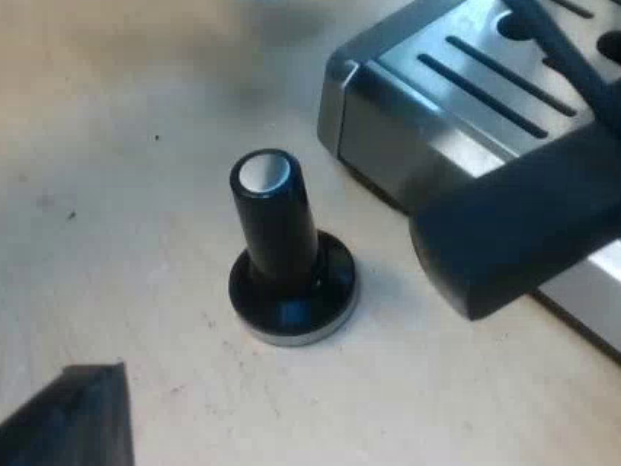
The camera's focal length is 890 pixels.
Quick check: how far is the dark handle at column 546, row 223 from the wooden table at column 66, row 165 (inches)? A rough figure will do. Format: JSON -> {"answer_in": 12}
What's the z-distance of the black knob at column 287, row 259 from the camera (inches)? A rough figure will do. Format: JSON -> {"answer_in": 13}
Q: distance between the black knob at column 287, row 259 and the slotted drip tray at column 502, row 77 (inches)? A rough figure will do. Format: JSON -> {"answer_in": 4}
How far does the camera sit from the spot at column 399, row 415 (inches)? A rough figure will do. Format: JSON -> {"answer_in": 12}
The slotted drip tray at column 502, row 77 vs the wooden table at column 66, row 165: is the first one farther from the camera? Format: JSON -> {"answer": false}
